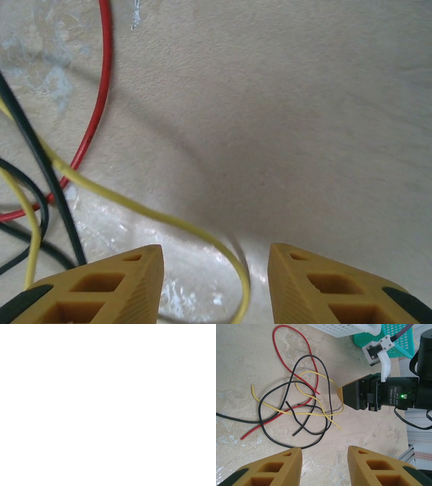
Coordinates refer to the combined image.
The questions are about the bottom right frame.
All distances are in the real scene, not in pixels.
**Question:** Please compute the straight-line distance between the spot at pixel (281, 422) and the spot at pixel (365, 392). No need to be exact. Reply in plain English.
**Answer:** About 165 millimetres, straight-line.

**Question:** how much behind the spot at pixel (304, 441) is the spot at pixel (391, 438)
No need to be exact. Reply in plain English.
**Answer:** Roughly 263 millimetres farther from the camera.

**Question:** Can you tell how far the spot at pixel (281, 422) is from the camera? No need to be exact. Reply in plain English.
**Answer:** Close to 233 millimetres.

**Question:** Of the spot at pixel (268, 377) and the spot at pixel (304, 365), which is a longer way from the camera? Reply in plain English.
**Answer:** The farther one is the spot at pixel (304, 365).

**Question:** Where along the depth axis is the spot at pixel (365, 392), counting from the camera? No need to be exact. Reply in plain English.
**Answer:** Approximately 249 millimetres.

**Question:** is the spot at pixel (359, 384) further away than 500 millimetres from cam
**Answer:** no

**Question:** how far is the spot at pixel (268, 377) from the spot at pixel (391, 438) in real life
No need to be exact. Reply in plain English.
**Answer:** Just about 508 millimetres.

